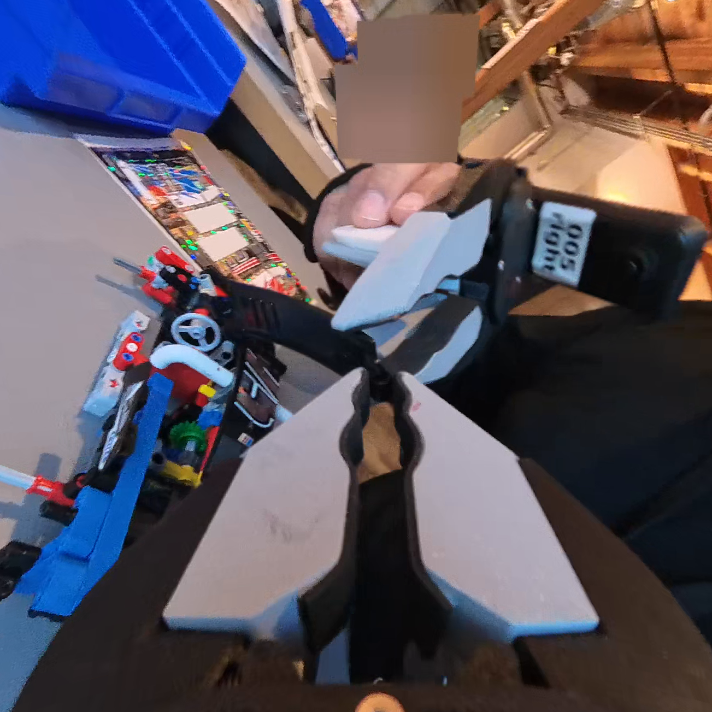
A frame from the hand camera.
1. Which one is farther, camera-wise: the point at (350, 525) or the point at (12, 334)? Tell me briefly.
That would be the point at (12, 334).
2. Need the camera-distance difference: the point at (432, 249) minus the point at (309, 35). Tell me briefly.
Close to -1217 millimetres.
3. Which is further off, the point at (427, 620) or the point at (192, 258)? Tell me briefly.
The point at (192, 258), it's more distant.
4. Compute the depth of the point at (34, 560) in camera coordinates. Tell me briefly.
That's 136 millimetres.
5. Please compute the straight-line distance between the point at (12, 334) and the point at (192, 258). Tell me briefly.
Looks like 176 millimetres.
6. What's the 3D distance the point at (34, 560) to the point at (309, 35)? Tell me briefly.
It comes to 1560 millimetres.
